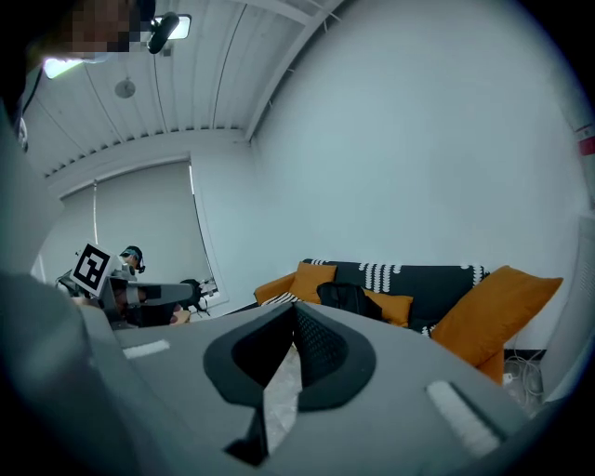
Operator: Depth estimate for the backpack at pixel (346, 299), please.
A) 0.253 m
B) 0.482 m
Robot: B) 0.482 m
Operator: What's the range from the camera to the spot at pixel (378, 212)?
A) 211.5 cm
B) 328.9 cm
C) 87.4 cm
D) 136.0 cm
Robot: C) 87.4 cm
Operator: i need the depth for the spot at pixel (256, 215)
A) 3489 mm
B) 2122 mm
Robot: B) 2122 mm
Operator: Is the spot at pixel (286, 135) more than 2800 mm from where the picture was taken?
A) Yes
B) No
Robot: B) No
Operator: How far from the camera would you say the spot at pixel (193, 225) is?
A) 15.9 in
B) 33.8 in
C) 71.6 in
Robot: C) 71.6 in
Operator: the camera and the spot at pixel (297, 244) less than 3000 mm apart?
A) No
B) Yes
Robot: B) Yes
